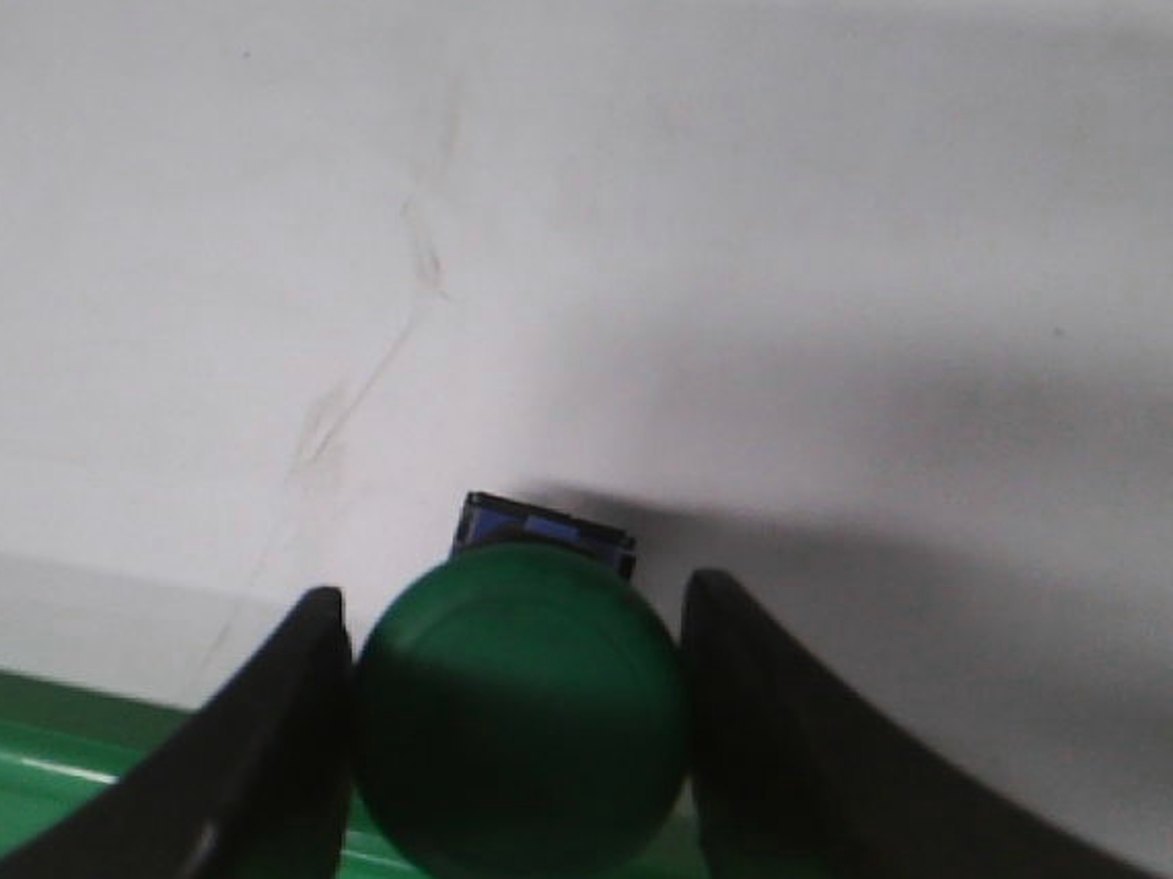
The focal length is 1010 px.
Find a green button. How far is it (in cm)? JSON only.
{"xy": [521, 709], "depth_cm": 10.3}
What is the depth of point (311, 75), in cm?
21.8
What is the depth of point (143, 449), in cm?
21.7
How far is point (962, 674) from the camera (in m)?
0.193
